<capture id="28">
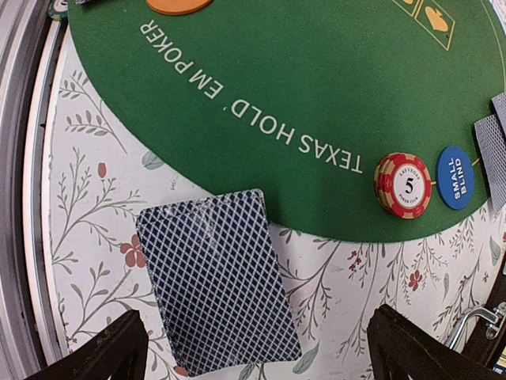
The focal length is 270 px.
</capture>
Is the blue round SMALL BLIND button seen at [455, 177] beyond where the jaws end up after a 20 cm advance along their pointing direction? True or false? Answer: False
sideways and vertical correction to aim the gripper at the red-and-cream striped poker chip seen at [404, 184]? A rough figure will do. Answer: Move the gripper 9 cm to the right and 3 cm up.
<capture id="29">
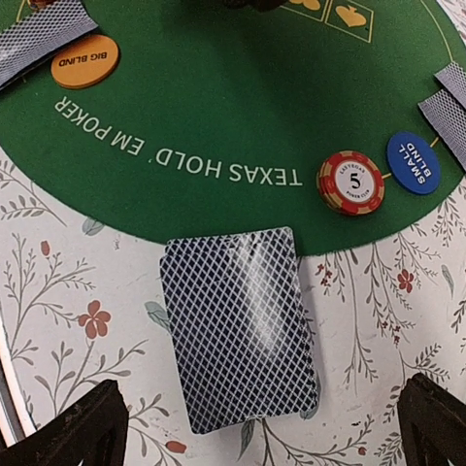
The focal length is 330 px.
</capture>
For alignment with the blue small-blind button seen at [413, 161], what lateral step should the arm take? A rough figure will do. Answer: 11 cm to the right to line up with the blue small-blind button seen at [413, 161].
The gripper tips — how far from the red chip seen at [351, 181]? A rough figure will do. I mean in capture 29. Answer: approx 13 cm
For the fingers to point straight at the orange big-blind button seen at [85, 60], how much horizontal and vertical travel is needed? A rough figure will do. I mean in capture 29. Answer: Move 12 cm to the left and 11 cm up.
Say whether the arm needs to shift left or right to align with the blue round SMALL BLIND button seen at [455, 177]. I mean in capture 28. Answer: Hmm, right.
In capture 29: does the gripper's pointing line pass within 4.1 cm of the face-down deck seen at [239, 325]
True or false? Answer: True
